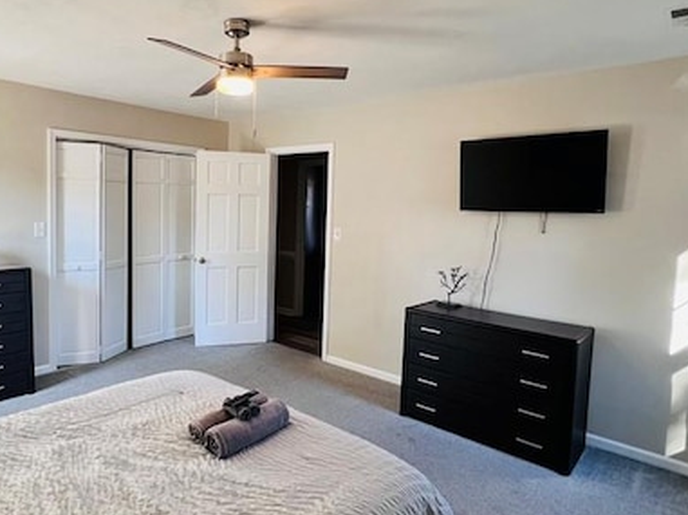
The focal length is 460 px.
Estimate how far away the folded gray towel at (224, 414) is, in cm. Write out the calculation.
Edge pixels: (188, 432), (265, 395)
True size ≈ 36.0 cm
Apparent size = √((265 − 188)² + (432 − 395)²) = 85 px
Distance from the camera = focal length × true size / apparent size = 460 × 36.0 / 85 = 194.8 cm
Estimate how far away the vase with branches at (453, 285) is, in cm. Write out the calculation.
Edge pixels: (453, 266), (453, 309)
True size ≈ 34.2 cm
Apparent size = 309 − 266 = 43 px
Distance from the camera = focal length × true size / apparent size = 460 × 34.2 / 43 = 365.9 cm
